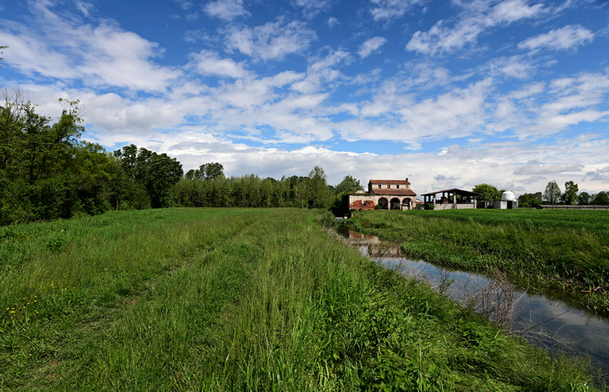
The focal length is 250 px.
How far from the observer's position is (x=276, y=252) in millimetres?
7883

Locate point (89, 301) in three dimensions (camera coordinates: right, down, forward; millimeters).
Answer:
(-4512, 2215, 5312)

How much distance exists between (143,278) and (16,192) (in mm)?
22443

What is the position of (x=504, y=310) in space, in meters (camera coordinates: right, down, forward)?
(4.52, 2.59, 5.74)

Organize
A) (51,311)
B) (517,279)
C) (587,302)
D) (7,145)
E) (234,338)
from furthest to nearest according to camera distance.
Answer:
(7,145), (517,279), (587,302), (51,311), (234,338)

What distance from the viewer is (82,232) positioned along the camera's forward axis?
1127cm

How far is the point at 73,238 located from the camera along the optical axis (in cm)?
980

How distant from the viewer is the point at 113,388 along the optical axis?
9.02 feet

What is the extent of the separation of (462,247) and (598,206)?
43284mm

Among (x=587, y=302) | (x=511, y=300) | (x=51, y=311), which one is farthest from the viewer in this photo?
(x=587, y=302)

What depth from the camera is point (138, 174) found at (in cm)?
7175

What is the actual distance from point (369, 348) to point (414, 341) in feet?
2.47

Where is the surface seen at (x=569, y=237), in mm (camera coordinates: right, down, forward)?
(11430, 1783, 10938)

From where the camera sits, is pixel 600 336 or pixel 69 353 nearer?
pixel 69 353

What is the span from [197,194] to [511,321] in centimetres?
7213

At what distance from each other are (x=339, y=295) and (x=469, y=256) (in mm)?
10634

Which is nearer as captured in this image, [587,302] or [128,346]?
[128,346]

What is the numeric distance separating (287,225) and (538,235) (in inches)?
560

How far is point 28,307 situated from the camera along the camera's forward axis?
4.68 m

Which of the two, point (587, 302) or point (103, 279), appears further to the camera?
point (587, 302)

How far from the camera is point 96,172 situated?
1334 inches

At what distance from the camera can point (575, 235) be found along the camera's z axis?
35.6 feet

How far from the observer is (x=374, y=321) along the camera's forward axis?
3.99 m
